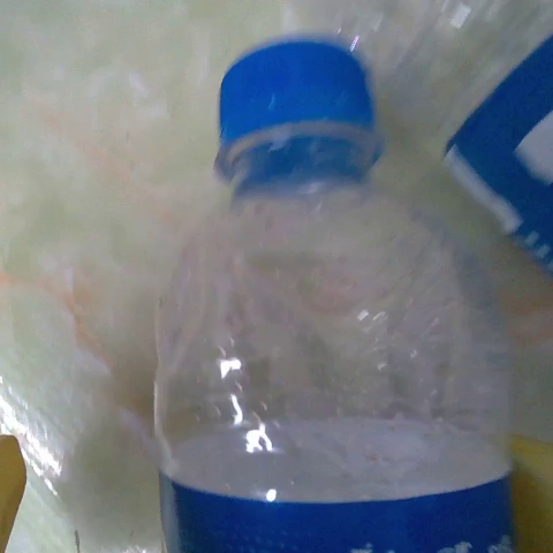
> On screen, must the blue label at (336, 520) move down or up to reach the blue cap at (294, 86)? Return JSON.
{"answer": "up"}
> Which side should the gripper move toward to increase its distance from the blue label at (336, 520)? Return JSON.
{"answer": "left"}
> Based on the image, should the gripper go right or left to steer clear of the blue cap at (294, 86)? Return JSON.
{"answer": "left"}
